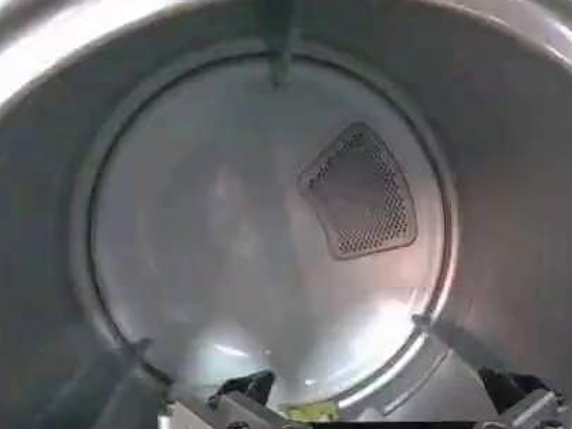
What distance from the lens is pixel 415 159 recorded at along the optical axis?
27.90 inches

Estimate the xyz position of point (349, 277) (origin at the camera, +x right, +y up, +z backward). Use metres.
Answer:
(0.107, -0.104, -0.760)

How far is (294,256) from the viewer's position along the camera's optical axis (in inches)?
29.97

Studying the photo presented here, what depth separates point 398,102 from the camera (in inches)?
26.74

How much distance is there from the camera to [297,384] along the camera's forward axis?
2.527 feet

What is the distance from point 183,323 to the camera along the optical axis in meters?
0.76

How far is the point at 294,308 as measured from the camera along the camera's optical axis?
77.2 centimetres

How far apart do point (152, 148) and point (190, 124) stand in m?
0.06

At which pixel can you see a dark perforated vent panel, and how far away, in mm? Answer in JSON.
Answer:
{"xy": [361, 192], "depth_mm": 736}

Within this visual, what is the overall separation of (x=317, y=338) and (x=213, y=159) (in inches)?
13.05

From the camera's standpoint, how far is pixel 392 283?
75.4 cm

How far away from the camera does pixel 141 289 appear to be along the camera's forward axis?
0.74 m

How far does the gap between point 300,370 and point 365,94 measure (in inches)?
17.80

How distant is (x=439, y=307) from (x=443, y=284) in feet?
0.12

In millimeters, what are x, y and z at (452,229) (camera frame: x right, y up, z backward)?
(263, -23, -711)
